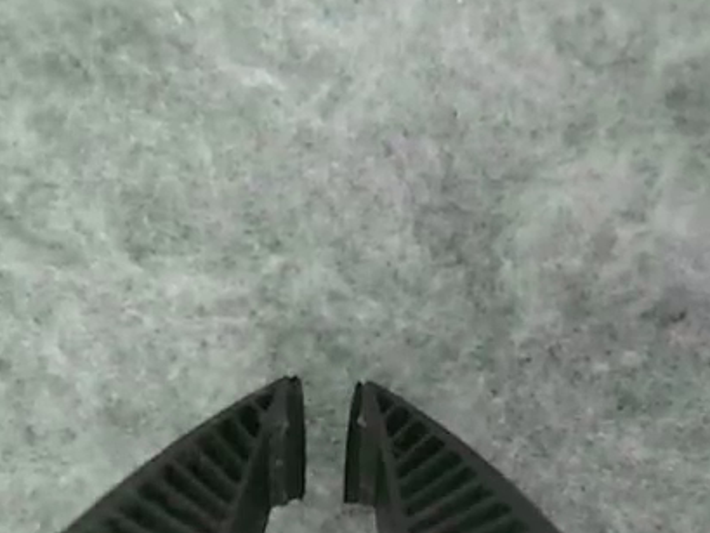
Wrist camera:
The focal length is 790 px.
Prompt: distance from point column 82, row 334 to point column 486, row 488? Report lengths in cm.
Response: 6.8

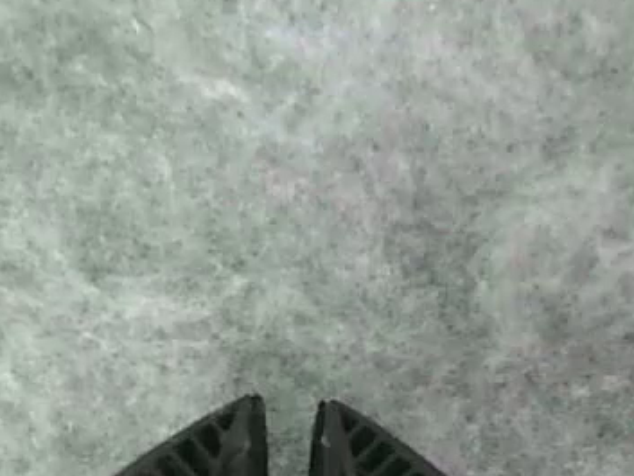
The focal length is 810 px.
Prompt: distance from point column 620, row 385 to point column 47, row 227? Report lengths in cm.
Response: 9.5

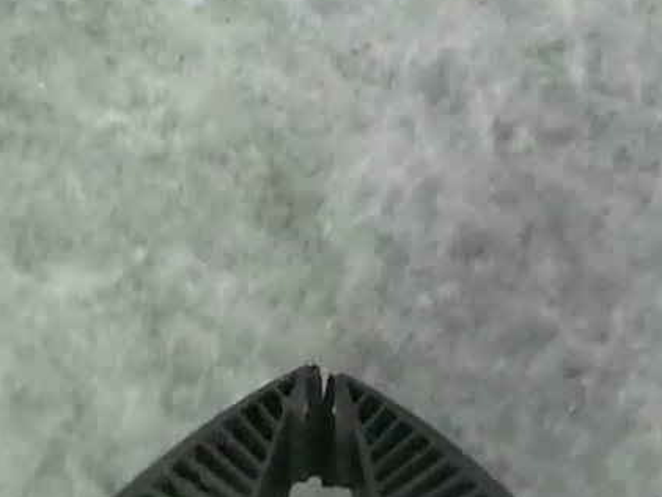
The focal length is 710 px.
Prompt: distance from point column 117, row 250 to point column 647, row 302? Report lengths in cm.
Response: 11.6

